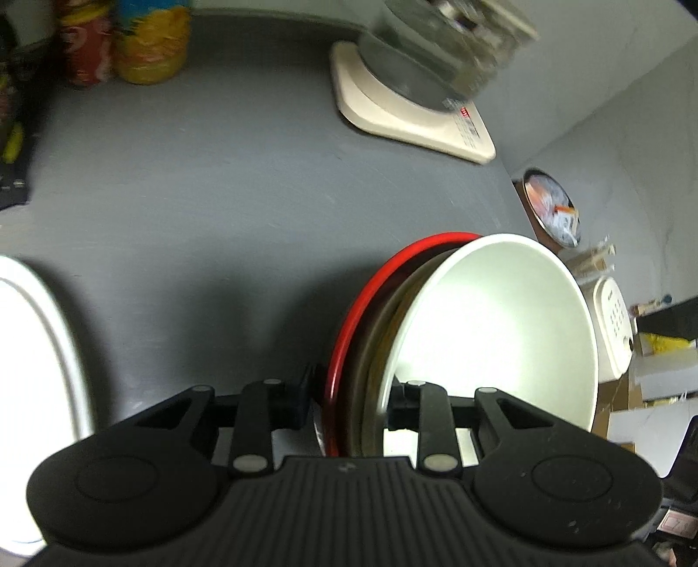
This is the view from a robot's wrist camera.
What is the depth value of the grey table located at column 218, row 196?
~23.2 cm
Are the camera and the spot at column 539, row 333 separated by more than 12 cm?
yes
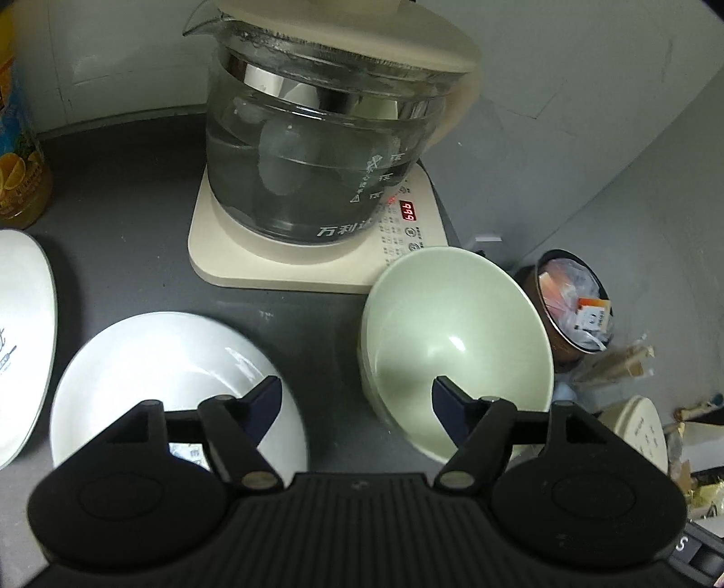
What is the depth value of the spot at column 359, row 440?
~22.5 cm
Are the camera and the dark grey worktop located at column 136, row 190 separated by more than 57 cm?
no
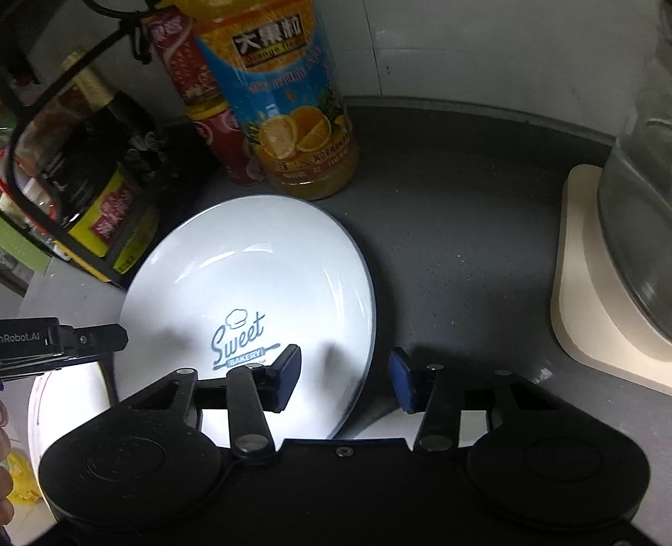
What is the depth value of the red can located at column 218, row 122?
~21.0 cm
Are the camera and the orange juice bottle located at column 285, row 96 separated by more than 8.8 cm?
yes
